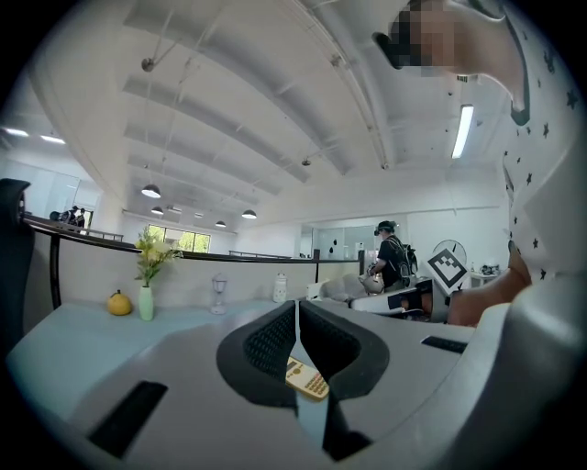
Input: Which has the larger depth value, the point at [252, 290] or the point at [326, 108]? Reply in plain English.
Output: It's the point at [326, 108].
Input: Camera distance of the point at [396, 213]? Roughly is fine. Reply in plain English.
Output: It's about 2.9 metres away.
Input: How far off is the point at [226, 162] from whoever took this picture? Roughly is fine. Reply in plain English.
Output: The point at [226, 162] sits about 3.7 metres away.
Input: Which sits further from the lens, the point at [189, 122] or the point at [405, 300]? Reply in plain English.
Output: It would be the point at [189, 122].
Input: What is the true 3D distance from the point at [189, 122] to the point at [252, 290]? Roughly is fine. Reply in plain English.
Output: My estimate is 3.8 metres.
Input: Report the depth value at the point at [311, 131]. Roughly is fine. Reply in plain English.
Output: Maybe 2.6 metres.
